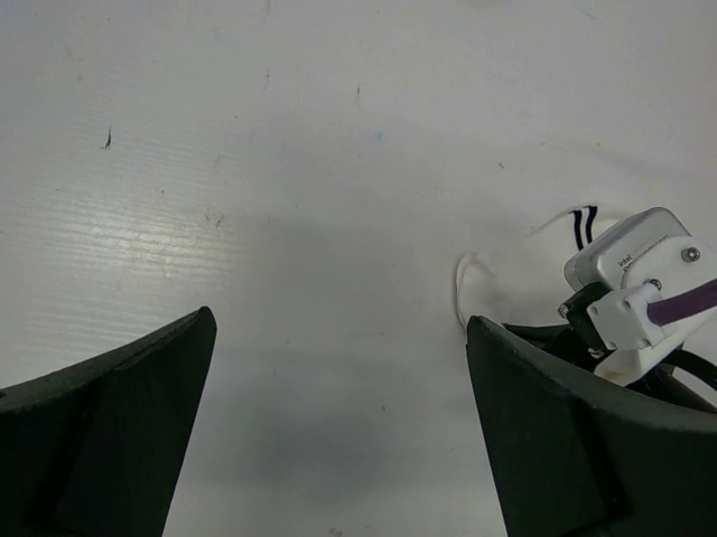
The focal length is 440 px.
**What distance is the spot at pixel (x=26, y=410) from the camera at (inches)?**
About 2.6 inches

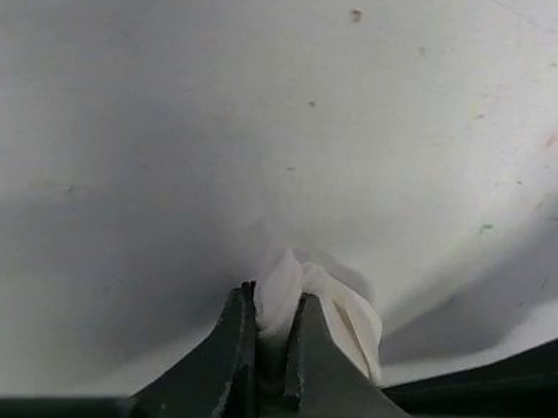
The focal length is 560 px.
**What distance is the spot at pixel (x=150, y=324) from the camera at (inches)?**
About 5.7 inches

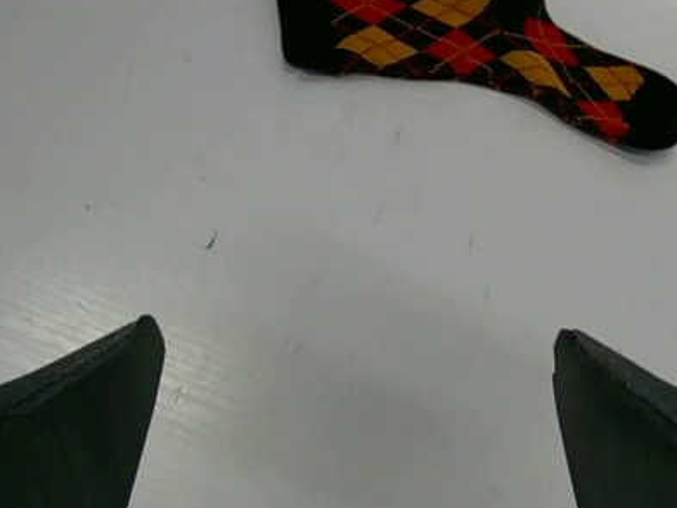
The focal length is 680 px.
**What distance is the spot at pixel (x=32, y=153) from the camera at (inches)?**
About 15.3 inches

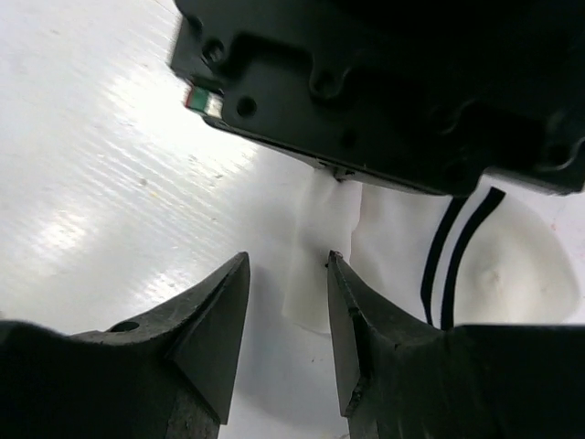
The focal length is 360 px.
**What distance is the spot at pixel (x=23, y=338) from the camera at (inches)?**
About 1.4 inches

